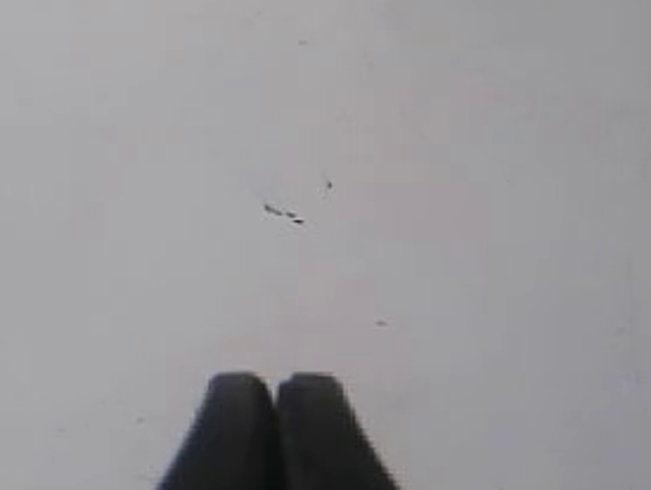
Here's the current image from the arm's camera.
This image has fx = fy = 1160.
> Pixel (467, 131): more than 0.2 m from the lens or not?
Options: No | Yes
Yes
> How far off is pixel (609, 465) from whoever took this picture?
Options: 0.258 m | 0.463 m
0.258 m
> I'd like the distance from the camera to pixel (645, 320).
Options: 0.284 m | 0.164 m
0.284 m
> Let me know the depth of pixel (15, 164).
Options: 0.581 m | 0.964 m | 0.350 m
0.350 m
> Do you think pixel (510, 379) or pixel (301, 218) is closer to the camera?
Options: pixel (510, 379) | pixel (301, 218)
pixel (510, 379)
